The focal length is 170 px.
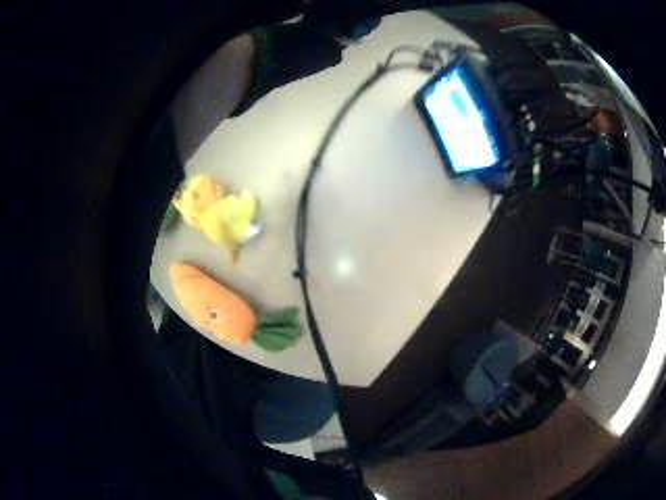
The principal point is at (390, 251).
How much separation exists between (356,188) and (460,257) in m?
0.189

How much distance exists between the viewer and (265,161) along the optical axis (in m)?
0.148

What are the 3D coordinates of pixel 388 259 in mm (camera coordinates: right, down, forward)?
(-3, 10, 227)

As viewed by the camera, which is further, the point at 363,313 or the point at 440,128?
the point at 363,313

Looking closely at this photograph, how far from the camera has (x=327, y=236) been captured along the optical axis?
19.8 cm

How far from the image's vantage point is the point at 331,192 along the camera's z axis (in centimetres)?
18.6

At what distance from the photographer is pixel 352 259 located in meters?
0.214

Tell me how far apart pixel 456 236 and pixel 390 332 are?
0.612 feet

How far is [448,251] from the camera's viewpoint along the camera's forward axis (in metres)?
0.253

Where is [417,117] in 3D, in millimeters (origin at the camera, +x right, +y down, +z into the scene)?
(37, -187, 188)

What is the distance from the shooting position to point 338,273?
0.212 metres

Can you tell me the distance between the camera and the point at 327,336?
23.0cm

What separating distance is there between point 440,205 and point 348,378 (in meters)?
0.344

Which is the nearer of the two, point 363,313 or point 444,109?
point 444,109

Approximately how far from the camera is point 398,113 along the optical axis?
179mm

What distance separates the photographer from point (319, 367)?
0.233 metres

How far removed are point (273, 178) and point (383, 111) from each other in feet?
0.532

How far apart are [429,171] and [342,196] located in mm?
120

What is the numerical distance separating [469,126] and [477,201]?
0.399 ft

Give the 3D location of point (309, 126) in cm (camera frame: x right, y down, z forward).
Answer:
(-9.8, -15.2, 15.2)
